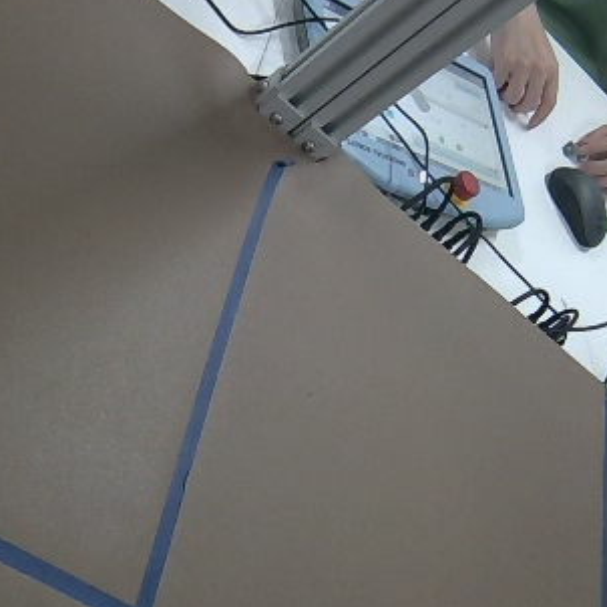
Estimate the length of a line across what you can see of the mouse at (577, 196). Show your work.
True size ≈ 10.3 cm
Endpoints: (562, 168), (602, 240)
Size in pixels = sqrt((602 - 562)^2 + (240 - 168)^2) = 82 px
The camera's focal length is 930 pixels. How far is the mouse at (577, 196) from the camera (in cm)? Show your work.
Depth = focal length * true size / size in pixels = 930 * 10.3 / 82 = 116.8 cm
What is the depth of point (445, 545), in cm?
63.4
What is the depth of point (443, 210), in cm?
85.9
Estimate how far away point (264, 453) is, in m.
0.559
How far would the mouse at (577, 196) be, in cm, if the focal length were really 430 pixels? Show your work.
Depth = focal length * true size / size in pixels = 430 * 10.3 / 82 = 54.0 cm
